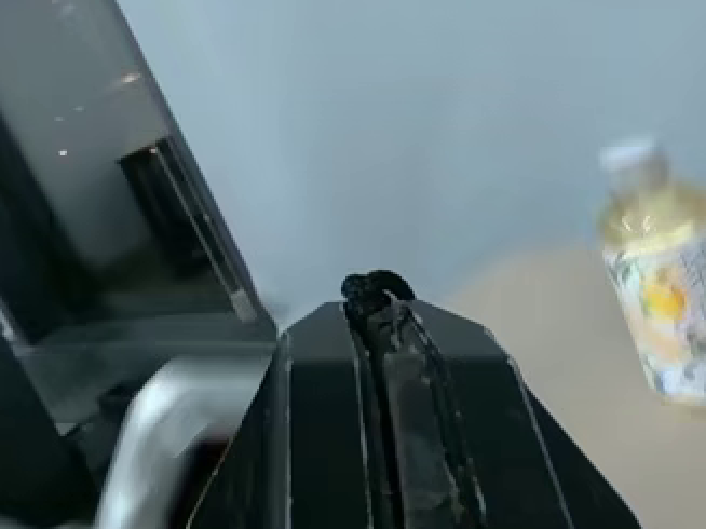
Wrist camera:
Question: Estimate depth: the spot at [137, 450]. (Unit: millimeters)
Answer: Looks like 230 millimeters.

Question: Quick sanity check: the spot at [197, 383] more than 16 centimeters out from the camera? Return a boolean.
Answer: true

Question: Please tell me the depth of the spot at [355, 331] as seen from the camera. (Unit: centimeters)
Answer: The camera is 8.5 centimeters from the spot at [355, 331].

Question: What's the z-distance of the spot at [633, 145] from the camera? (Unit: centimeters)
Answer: Close to 52.6 centimeters.

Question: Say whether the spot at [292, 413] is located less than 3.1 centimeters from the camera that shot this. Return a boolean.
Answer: false

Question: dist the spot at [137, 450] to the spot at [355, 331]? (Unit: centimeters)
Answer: That's roughly 16.3 centimeters.

